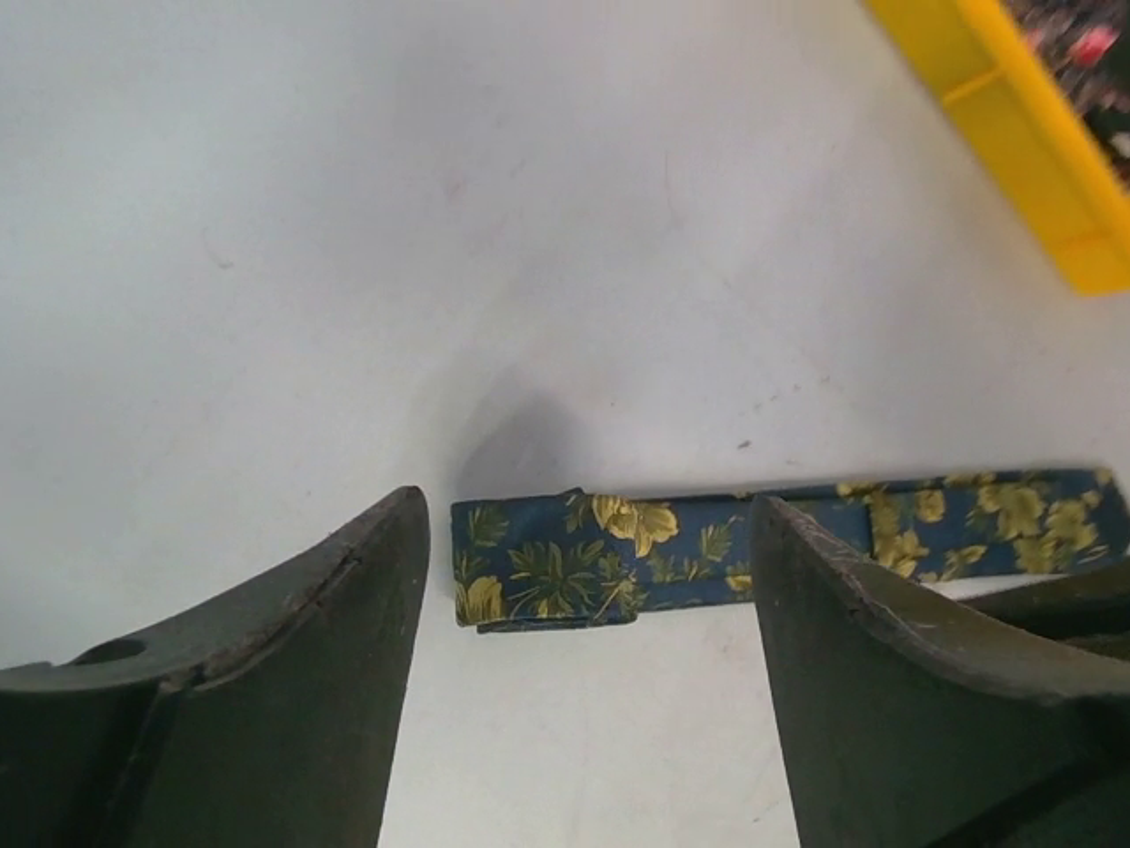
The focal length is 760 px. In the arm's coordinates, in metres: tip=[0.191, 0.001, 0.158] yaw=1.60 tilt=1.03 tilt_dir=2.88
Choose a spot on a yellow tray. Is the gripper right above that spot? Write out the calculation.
Yellow tray: pixel (1127, 242)
Where the gripper would land: (405, 501)
Gap right in the picture ≈ 0.391 m
Gap up in the picture ≈ 0.143 m
Picture right, in the arm's axes = (cos(yaw), sin(yaw)) = (cos(1.60), sin(1.60)) = (-0.029, 1.000)
Picture up, in the arm's axes = (-sin(yaw), cos(yaw)) = (-1.000, -0.029)
Move = gap right · picture right + gap up · picture up = 0.391 · (-0.029, 1.000) + 0.143 · (-1.000, -0.029) = (-0.154, 0.387) m
Target = tip + move = (0.191, 0.001) + (-0.154, 0.387) = (0.037, 0.388) m
Length of the move = √((-0.154)² + 0.387²) = 0.417 m
Lined up (within 0.02 m)? 0.417 ≥ 0.02, so no
